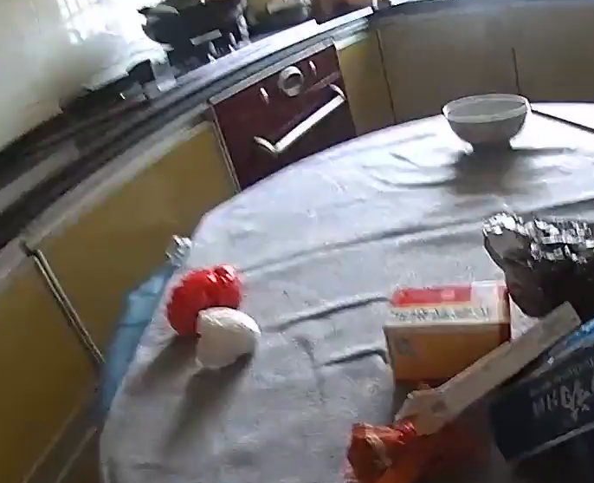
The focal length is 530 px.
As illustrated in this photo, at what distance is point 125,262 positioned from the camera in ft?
2.36

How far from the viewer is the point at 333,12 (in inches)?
81.95

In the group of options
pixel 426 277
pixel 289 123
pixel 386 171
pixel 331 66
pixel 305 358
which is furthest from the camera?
pixel 331 66

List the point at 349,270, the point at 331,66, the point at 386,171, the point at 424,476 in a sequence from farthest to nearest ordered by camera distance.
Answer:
the point at 331,66 → the point at 386,171 → the point at 349,270 → the point at 424,476

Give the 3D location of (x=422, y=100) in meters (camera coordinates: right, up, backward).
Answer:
(0.394, 0.479, -1.688)

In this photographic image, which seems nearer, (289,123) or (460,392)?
(460,392)

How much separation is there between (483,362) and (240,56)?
94.3 cm

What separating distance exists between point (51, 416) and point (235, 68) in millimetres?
674

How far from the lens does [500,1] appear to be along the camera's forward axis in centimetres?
144.9

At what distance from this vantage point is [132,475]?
34.9 cm

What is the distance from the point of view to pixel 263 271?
1.820ft

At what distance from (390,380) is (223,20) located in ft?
3.95

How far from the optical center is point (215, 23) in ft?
4.26

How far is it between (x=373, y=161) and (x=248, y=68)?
0.40 metres

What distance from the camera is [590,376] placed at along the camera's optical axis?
0.698 feet

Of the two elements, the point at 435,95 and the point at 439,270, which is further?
the point at 435,95

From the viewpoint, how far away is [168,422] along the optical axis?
0.39 metres

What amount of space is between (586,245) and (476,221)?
231 millimetres

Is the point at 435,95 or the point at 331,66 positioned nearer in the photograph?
the point at 331,66

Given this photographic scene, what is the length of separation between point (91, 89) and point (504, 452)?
1.02 m

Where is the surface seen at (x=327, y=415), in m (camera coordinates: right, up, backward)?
(0.019, -0.117, -0.343)

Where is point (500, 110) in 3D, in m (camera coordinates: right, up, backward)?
(0.274, 0.195, -0.695)

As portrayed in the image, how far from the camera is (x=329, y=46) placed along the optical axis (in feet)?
4.34
